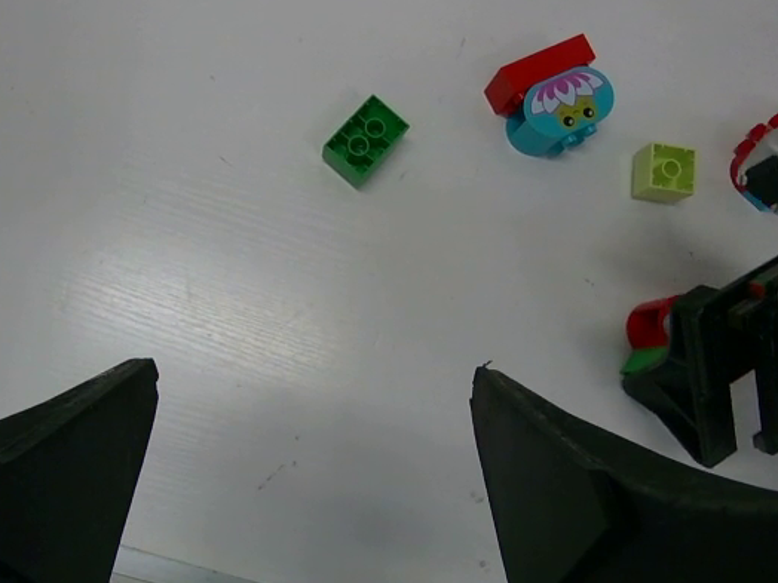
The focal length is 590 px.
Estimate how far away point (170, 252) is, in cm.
36.4
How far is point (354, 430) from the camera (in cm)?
36.1
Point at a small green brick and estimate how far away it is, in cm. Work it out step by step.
Location: (374, 129)
Edges: (337, 172), (391, 111)
Size in pixels = √((391 - 337)² + (172 - 111)²) = 81 px
Physical size ≈ 5.1 cm
Depth = focal length × physical size / size in pixels = 590 × 5.1 / 81 = 37.1 cm
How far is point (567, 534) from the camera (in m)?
0.09
